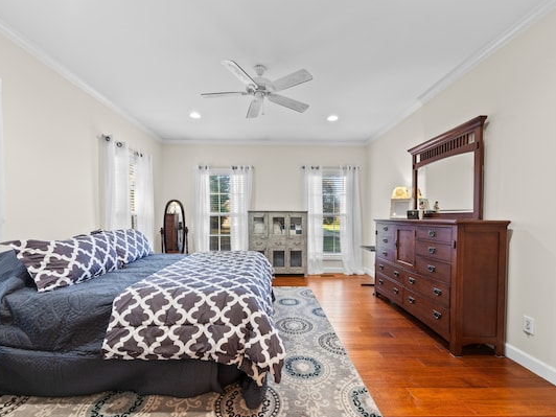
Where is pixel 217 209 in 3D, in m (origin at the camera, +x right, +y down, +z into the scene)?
(-1.14, 0.03, 5.20)

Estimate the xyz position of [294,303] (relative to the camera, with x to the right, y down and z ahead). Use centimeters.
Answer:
(22, 120, 325)

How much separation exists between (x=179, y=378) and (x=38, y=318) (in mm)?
900

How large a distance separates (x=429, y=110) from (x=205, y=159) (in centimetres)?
386

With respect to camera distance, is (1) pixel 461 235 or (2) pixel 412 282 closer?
(1) pixel 461 235

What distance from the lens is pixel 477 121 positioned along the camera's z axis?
222 centimetres

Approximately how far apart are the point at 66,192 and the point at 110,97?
1334 millimetres

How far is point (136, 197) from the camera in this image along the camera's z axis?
4.17 m

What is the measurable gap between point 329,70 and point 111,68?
2.15m

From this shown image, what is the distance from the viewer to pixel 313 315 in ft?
9.43

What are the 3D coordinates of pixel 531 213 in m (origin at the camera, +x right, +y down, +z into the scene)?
(1.87, 0.04, 1.79)

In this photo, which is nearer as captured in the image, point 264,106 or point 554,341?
point 554,341

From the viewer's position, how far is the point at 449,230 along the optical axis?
207cm

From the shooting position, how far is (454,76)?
2.55m

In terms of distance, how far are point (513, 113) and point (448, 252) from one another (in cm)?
120

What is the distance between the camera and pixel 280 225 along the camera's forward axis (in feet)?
16.0

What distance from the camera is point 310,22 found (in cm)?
193

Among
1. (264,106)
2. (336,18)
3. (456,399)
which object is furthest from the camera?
(264,106)

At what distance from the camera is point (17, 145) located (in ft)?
7.63

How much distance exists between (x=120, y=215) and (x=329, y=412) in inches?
133

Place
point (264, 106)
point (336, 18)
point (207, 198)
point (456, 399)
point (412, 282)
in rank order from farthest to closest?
point (207, 198), point (264, 106), point (412, 282), point (336, 18), point (456, 399)

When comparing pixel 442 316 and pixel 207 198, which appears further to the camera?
pixel 207 198

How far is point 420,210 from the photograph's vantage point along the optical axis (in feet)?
9.79
